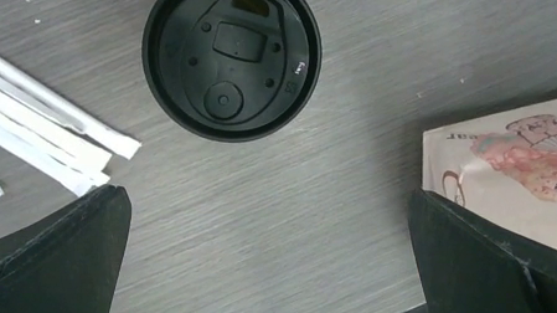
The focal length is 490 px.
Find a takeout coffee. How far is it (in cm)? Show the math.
Position in the image: (231, 51)
Opposite edges: (143, 51), (320, 51)
Span in pixels = 320 - 143 = 177 px
Actual span ~ 8.7 cm
Depth = focal length * actual span / span in pixels = 490 * 8.7 / 177 = 24.1 cm
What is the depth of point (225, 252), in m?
0.370
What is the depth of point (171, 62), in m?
0.226
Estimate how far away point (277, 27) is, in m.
0.230
